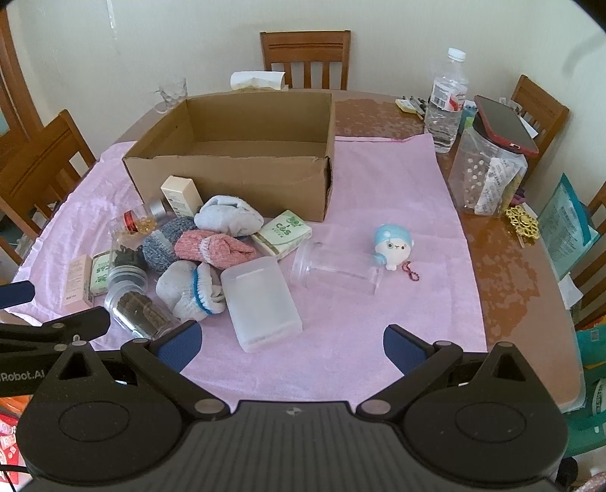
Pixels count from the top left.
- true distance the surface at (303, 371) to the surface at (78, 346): 22 centimetres
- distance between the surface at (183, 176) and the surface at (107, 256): 16 centimetres
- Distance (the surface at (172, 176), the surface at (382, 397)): 36 centimetres
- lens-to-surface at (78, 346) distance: 7 centimetres
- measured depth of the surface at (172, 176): 34 centimetres
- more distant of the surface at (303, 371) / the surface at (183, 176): The surface at (183, 176)
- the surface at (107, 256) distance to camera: 34 centimetres
